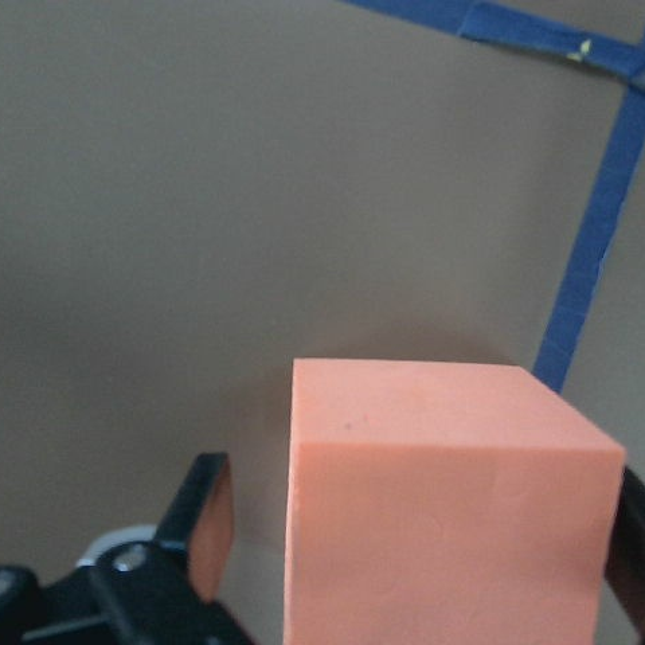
**Lateral shift needed to align the end effector with the block? No need to be exact.**
6 millimetres to the right.

**So how far away from us is the block in this picture? No need to be exact.**
112 millimetres.

